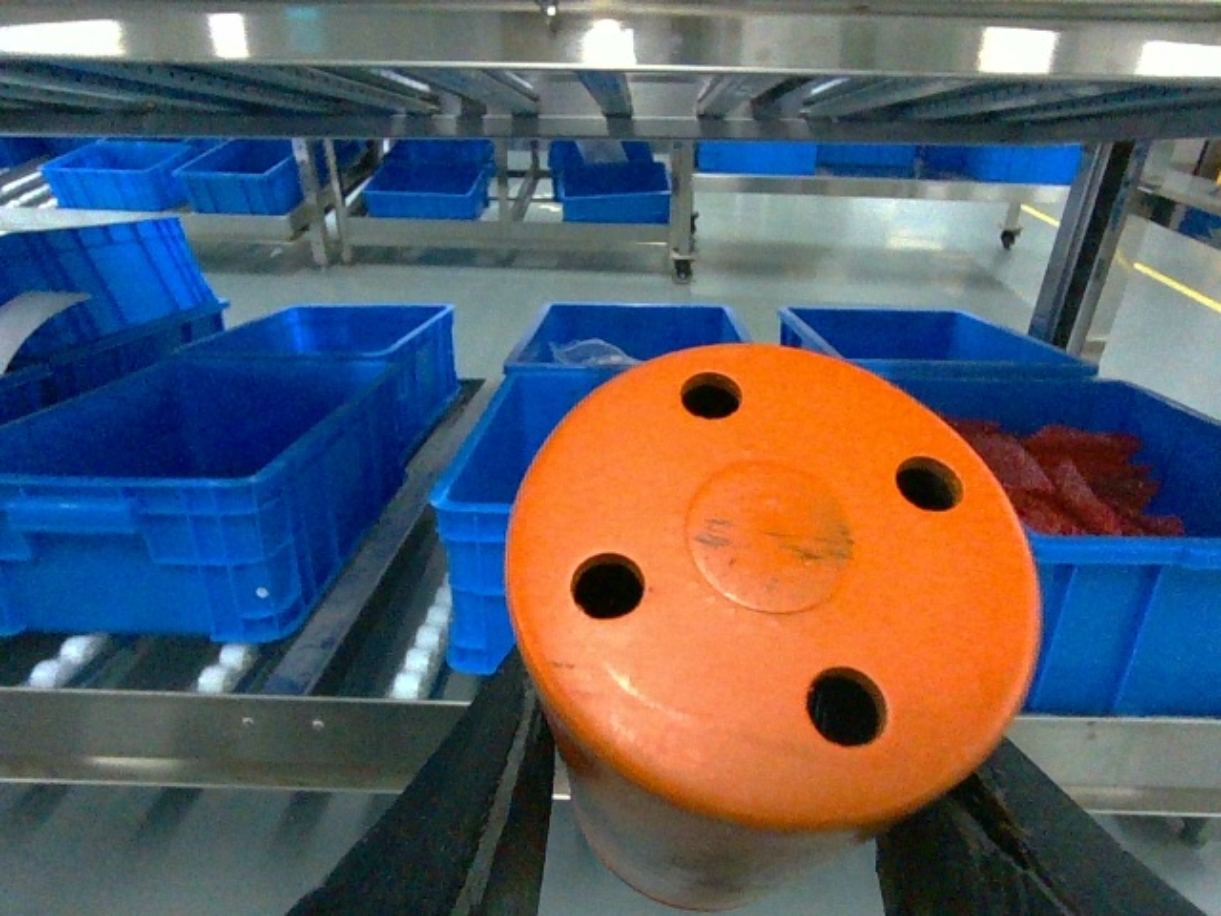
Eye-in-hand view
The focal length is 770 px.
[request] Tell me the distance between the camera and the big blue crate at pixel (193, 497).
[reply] approx. 62.9 cm
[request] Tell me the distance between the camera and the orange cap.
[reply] approx. 6.3 cm
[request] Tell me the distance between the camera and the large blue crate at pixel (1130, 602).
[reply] approx. 58.8 cm
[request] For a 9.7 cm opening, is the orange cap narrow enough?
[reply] yes
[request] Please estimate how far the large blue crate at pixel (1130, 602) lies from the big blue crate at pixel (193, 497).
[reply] approx. 75.1 cm
